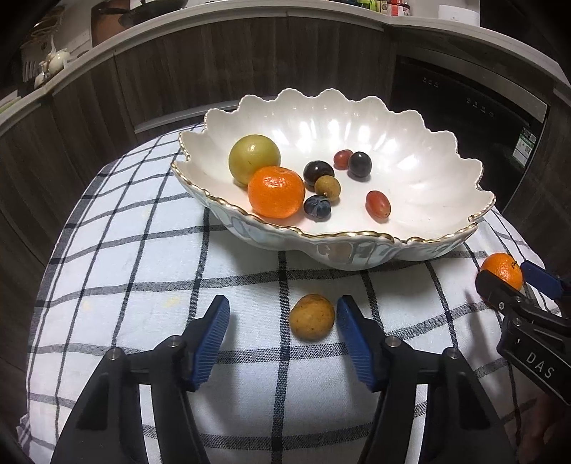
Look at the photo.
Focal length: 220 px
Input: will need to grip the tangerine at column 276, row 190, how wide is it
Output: 4.2 centimetres
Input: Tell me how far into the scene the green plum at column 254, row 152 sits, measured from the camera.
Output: 16.8 centimetres
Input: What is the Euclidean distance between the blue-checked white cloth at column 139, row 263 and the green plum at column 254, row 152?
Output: 13.4 centimetres
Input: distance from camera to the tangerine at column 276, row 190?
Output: 14.9 centimetres
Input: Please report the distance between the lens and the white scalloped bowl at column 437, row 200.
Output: 16.9 centimetres
